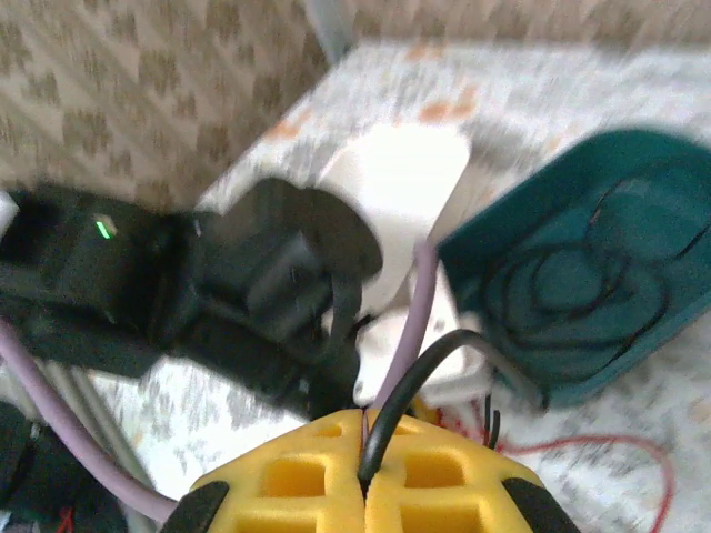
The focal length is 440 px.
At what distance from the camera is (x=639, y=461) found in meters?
0.281

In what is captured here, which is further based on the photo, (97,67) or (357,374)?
(97,67)

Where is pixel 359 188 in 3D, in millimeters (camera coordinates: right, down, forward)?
(1, -95, 532)

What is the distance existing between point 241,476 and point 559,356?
1.066ft

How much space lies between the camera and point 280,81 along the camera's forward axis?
81.0 cm

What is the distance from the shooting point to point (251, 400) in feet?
1.397

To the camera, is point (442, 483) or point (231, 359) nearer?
point (442, 483)

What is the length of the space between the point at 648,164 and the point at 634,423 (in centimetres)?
22.0

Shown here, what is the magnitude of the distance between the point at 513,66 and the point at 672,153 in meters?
0.301

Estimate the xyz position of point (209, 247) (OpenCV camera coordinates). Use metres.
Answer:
(-0.069, -0.009, 0.199)

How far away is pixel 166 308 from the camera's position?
8.07 inches

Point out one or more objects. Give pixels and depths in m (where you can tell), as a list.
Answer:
- black cable [413, 383]
- black coil [567, 294]: 0.364 m

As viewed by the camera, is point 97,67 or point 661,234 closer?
point 661,234

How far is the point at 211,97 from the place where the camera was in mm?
729

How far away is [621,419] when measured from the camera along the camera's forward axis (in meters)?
0.298

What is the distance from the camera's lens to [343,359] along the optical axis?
0.257m

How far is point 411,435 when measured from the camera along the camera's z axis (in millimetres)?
77

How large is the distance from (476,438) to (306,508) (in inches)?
11.85
